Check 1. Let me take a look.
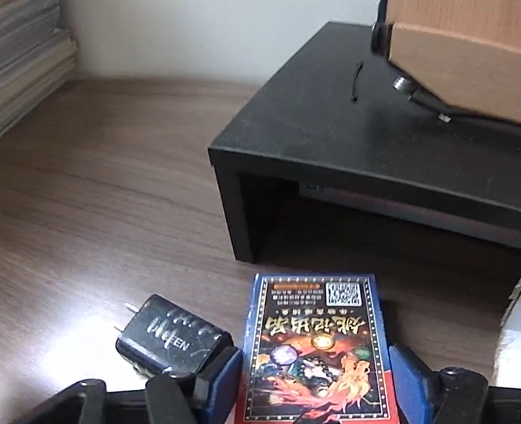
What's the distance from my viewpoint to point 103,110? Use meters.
0.394m
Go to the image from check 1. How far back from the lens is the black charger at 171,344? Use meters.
0.168m
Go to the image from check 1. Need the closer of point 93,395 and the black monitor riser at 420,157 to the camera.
point 93,395
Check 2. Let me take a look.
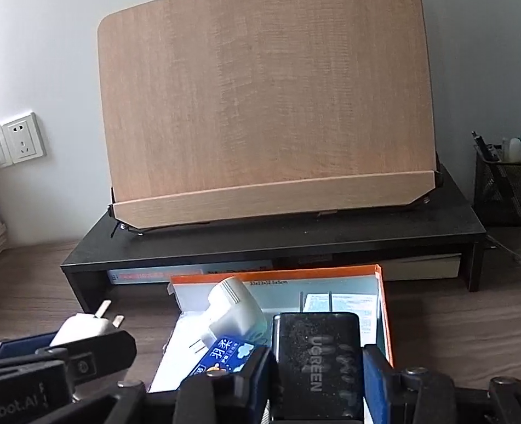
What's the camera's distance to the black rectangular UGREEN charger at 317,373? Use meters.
0.122m
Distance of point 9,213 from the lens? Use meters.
0.714m
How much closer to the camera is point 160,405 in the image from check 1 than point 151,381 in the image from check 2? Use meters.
0.289m
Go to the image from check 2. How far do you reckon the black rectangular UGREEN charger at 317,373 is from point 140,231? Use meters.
0.400m
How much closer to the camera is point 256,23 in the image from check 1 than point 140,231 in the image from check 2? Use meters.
0.132m
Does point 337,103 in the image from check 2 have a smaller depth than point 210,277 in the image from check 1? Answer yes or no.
no
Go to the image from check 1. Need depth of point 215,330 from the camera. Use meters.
0.172m
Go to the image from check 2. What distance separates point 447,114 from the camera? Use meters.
0.520m
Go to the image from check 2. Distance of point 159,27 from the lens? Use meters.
0.441m
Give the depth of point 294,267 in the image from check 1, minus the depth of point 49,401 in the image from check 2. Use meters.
0.100m
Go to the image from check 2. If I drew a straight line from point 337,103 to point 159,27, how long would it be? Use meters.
0.229m
